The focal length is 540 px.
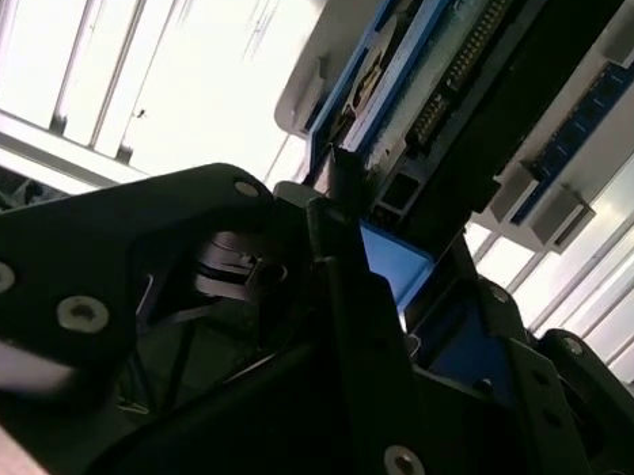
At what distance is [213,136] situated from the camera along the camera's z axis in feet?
1.079

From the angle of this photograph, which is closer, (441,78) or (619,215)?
(441,78)

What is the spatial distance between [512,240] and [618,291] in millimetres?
105

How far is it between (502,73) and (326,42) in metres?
0.198

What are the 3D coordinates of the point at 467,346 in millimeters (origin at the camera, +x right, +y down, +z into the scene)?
(33, 24, 116)

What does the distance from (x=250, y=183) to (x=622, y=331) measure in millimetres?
398

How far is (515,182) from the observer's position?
321mm

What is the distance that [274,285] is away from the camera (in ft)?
0.379

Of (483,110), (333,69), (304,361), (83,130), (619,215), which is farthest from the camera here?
(619,215)

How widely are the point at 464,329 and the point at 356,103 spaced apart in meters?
0.098

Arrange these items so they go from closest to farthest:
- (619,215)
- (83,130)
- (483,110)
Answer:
1. (483,110)
2. (83,130)
3. (619,215)

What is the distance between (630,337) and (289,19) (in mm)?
351

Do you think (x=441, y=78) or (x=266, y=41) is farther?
(x=266, y=41)

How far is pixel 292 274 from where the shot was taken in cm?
11.6

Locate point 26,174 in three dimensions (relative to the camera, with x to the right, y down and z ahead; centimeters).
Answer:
(-17.9, -3.9, 34.1)

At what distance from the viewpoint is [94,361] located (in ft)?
0.216

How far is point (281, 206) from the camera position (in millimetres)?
119

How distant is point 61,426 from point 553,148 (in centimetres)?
30.9

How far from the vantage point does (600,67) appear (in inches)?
11.69

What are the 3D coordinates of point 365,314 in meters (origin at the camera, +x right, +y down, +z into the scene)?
(0.008, 0.013, 0.089)

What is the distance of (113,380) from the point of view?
0.070 meters

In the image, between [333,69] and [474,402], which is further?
[333,69]

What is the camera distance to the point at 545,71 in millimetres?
111
